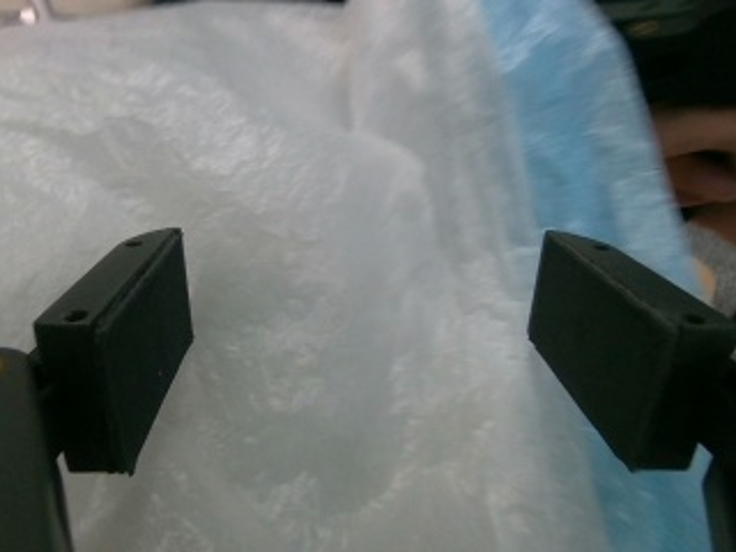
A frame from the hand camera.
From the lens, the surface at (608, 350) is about 3.5 inches away.
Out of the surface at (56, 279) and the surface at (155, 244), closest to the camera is the surface at (155, 244).
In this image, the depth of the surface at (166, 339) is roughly 3.7 inches.
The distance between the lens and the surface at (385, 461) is 5.4 inches.
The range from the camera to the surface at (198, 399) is 5.3 inches.
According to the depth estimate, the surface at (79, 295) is 3.0 inches from the camera.
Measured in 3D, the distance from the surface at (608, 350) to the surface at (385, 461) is 2.8 inches.
